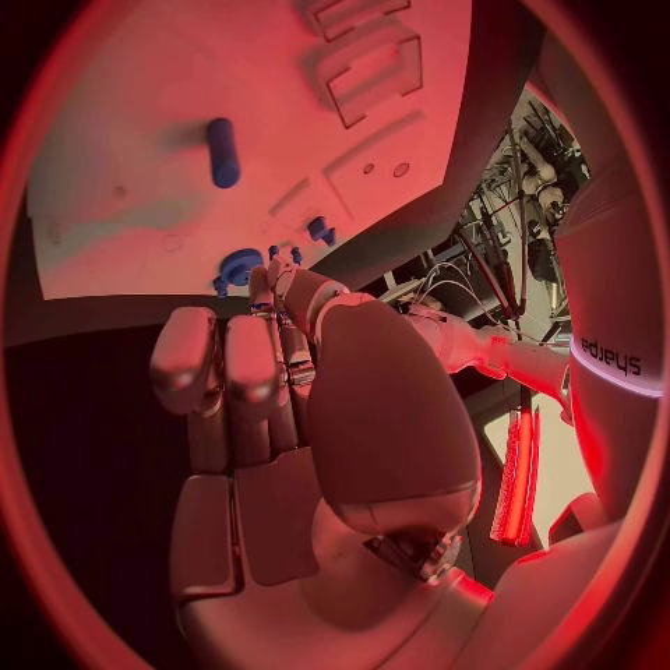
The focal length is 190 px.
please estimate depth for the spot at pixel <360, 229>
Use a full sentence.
The photo places the spot at pixel <360, 229> at a depth of 30.3 cm.

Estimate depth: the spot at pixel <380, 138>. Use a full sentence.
Seen from the camera, the spot at pixel <380, 138> lies at a depth of 14.0 cm.

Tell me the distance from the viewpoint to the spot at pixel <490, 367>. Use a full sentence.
The camera is separated from the spot at pixel <490, 367> by 40.1 cm.

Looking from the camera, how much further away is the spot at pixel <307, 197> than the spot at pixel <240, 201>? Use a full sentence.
Behind the spot at pixel <240, 201>, at a greater camera distance, sits the spot at pixel <307, 197>, by 3.7 cm.

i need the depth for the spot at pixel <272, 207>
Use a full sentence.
The z-distance from the camera to the spot at pixel <272, 207> is 17.7 cm.

